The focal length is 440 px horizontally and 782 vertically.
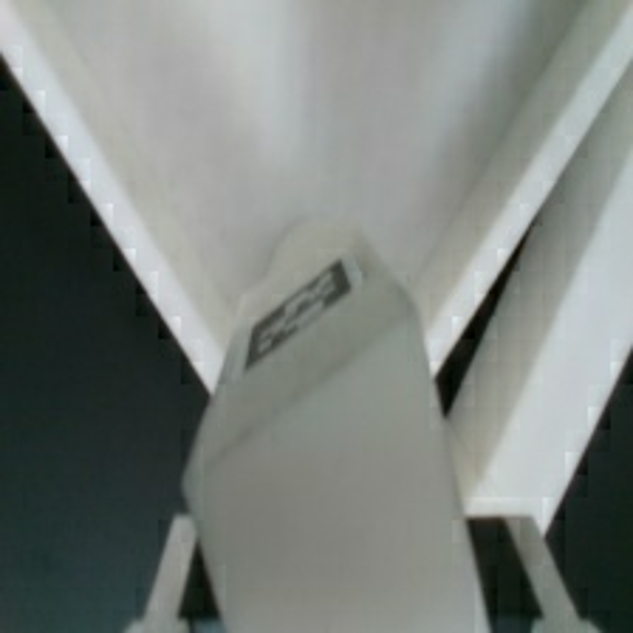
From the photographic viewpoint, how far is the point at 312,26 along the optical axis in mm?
136

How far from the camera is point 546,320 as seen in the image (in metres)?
0.120

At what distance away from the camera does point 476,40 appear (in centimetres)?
13.8

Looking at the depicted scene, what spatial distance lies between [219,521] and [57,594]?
0.134 meters

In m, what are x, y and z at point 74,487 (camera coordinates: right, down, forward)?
(-0.082, 0.033, 0.150)

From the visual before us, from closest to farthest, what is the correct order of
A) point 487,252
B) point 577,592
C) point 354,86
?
1. point 487,252
2. point 354,86
3. point 577,592

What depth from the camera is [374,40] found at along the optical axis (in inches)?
5.41

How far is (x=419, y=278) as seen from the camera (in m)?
0.145

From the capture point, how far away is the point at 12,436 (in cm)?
14.7

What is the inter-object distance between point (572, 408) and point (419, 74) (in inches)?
2.74

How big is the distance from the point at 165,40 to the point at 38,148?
0.145 feet

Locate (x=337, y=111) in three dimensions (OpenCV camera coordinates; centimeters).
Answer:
(0.5, -3.5, 13.9)

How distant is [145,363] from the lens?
0.146m

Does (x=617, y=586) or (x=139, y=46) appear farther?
(x=617, y=586)

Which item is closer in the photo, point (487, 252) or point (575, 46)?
point (487, 252)

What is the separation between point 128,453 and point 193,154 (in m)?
0.060

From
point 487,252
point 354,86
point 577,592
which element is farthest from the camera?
point 577,592

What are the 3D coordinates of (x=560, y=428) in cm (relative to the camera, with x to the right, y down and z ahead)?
(6.5, 1.8, 12.1)

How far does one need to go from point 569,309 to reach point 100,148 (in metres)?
0.125

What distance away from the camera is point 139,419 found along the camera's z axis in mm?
148

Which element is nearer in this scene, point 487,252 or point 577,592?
point 487,252

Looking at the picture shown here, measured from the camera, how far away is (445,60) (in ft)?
0.455
